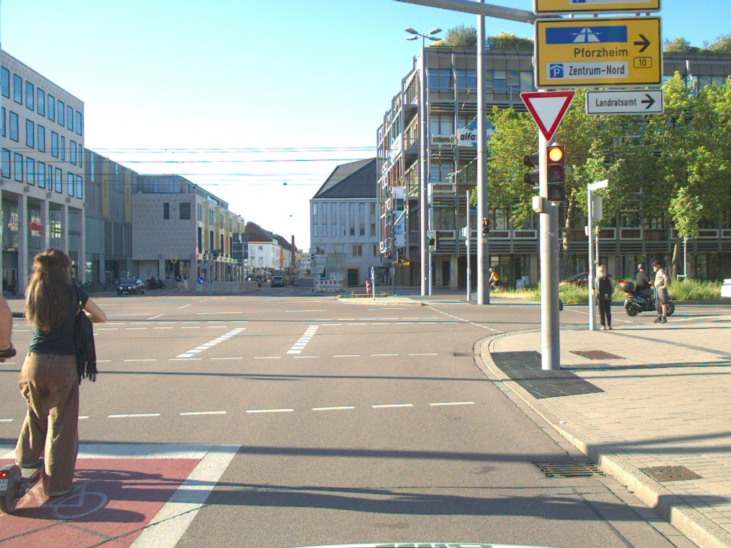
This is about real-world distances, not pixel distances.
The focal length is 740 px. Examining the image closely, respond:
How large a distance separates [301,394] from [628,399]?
386cm

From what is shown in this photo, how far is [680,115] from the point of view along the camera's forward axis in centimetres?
5576

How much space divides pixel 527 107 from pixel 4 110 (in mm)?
67796

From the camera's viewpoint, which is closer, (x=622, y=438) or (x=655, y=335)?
(x=622, y=438)

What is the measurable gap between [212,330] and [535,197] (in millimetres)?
47945

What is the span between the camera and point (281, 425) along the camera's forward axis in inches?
294

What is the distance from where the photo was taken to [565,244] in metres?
62.3

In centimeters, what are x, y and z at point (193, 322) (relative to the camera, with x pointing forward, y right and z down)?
(2168, -501, 135)

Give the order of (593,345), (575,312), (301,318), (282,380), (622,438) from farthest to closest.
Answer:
(575,312), (301,318), (593,345), (282,380), (622,438)

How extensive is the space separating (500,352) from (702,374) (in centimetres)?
424

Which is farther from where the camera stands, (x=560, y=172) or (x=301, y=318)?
(x=560, y=172)

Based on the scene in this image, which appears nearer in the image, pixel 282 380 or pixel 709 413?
pixel 709 413

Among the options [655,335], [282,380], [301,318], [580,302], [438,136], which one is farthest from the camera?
[438,136]

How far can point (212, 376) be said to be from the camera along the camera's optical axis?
10455 mm

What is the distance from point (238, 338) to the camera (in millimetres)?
16605

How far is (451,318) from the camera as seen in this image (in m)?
22.8

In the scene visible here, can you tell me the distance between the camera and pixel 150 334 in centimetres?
1778

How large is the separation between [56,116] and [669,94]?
7946 cm

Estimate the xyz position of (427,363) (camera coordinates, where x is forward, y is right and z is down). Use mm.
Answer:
(12081, 1018, 1398)

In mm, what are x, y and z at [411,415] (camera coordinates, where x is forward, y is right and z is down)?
(7793, 490, 1429)

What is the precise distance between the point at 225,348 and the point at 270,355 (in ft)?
5.55

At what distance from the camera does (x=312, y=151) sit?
112 ft

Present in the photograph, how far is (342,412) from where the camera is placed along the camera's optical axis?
7.97 metres
